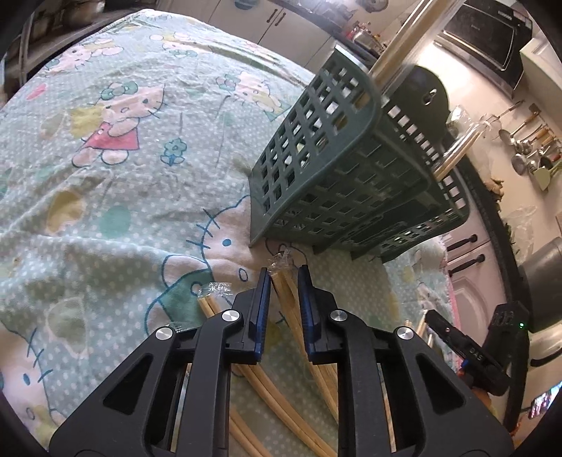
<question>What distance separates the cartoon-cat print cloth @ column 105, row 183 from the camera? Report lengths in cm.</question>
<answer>The depth is 10.2 cm.</answer>
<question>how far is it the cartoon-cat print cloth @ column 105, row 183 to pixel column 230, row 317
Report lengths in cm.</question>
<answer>Approximately 11.3 cm.</answer>
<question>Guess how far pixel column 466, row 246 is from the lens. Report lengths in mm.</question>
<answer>411 mm.</answer>
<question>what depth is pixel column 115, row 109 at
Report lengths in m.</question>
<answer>It's 0.123 m away.</answer>
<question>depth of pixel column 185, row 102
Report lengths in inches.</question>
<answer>That's 6.7 in.</answer>
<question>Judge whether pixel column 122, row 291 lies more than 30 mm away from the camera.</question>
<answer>yes</answer>
